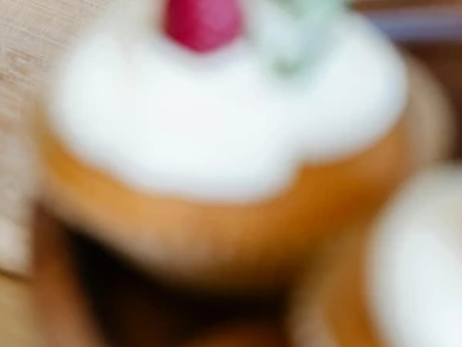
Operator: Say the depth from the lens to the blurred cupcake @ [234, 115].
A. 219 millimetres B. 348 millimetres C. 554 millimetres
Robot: B. 348 millimetres
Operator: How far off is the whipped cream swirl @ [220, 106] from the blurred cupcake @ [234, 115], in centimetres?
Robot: 0.3 centimetres
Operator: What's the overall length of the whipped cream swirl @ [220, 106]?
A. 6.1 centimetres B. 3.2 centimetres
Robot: A. 6.1 centimetres
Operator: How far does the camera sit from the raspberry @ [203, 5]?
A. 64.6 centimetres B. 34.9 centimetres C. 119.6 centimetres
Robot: B. 34.9 centimetres
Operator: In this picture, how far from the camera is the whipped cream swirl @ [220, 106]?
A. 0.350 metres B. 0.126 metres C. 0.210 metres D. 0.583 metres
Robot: A. 0.350 metres
